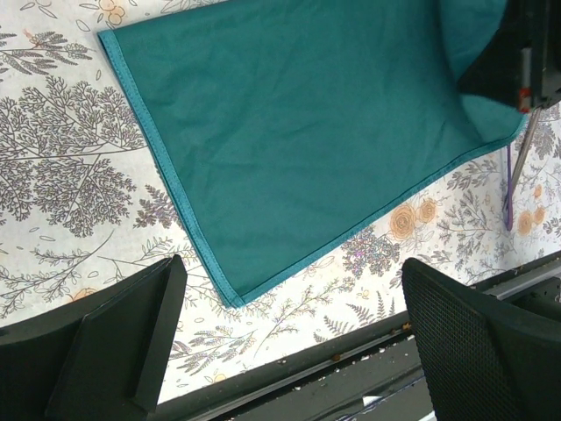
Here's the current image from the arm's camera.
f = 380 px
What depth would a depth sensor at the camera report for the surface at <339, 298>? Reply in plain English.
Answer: Approximately 38.9 cm.
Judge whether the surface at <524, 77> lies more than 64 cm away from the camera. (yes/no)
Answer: No.
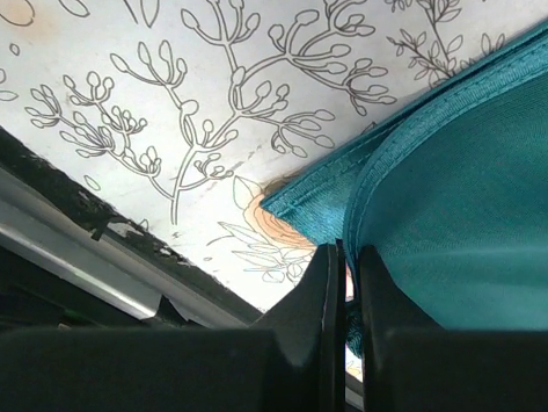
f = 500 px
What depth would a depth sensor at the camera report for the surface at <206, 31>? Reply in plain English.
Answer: Approximately 11.9 cm.
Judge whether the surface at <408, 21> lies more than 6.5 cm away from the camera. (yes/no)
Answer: Yes.
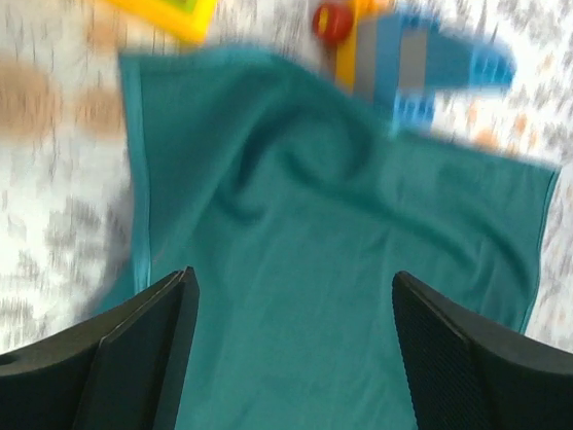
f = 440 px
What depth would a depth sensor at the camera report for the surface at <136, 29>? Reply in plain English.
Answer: Approximately 23.3 cm.
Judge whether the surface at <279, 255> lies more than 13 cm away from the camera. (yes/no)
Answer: Yes.
